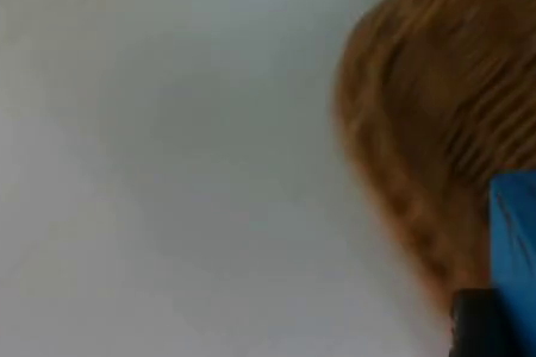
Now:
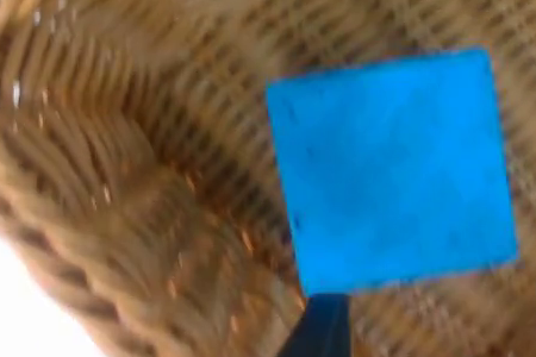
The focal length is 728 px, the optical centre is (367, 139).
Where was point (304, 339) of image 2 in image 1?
on the gripper
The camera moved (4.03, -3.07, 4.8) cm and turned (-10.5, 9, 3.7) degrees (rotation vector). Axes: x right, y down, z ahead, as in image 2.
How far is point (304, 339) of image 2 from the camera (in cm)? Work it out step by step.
In image 1: it moves with the camera, so can't triangulate
Depth ~ 9.8 cm
